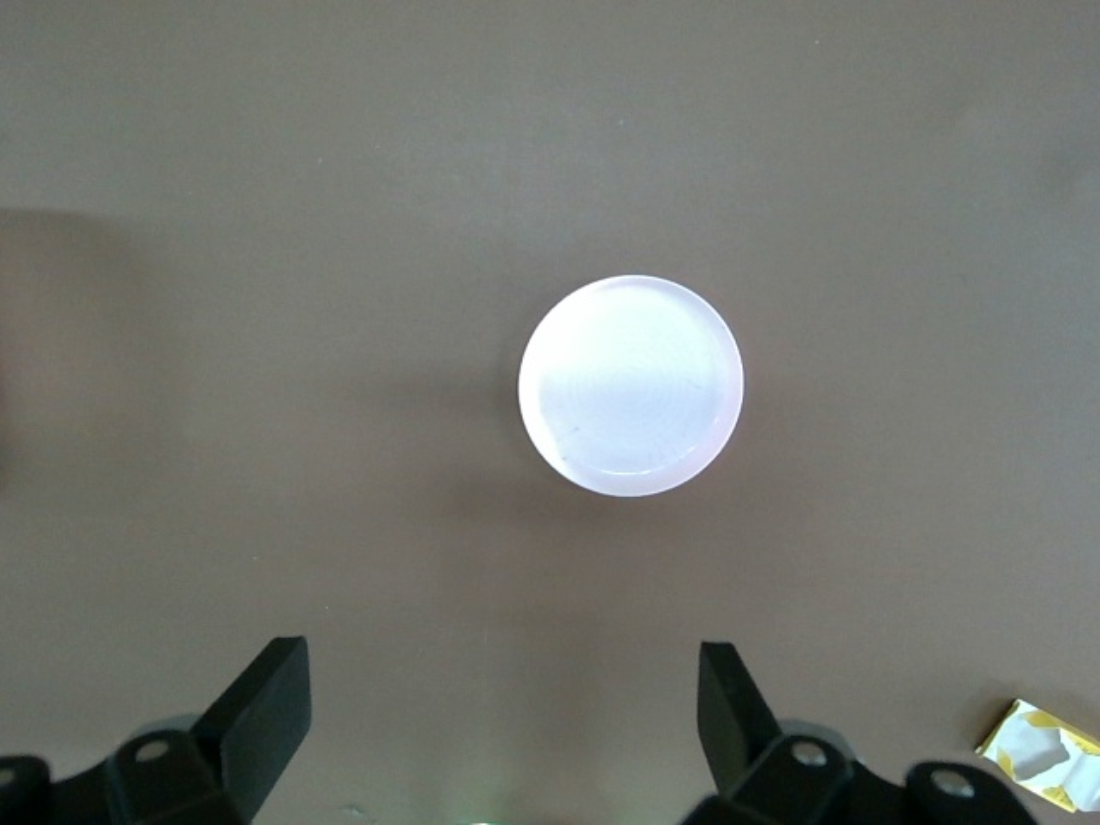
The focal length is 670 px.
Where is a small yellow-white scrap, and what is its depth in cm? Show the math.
Position in the image: (1042, 753)
Endpoints: (1030, 792), (1070, 725)
Apparent span = sqrt((1070 - 1030)**2 + (792 - 725)**2) = 78 px
Physical span ~ 7.4 cm
Depth = focal length * physical span / apparent span = 670 * 7.4 / 78 = 63.6 cm
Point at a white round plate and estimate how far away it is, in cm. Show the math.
Position in the image: (629, 385)
Endpoints: (551, 465), (710, 306)
Apparent span = sqrt((710 - 551)**2 + (465 - 306)**2) = 225 px
Physical span ~ 18.5 cm
Depth = focal length * physical span / apparent span = 670 * 18.5 / 225 = 55.1 cm
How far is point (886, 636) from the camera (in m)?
0.613
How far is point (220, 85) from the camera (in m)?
0.512
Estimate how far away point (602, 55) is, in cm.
50.6
